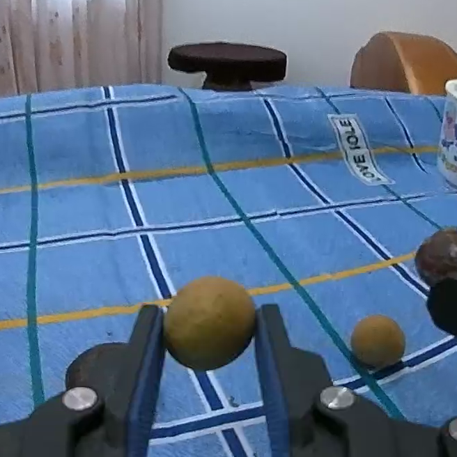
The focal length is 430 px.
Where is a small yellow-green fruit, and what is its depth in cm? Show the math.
Location: (212, 317)
Endpoints: (191, 368), (227, 279)
Size in pixels = sqrt((227 - 191)^2 + (368 - 279)^2) = 96 px
Physical size: about 2.6 cm
Distance = focal length * physical size / size in pixels = 430 * 2.6 / 96 = 11.6 cm
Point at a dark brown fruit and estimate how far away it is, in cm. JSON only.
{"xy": [448, 251], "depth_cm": 12.3}
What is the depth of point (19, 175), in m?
0.344
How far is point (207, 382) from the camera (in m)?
0.189
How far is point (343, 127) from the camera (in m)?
0.415
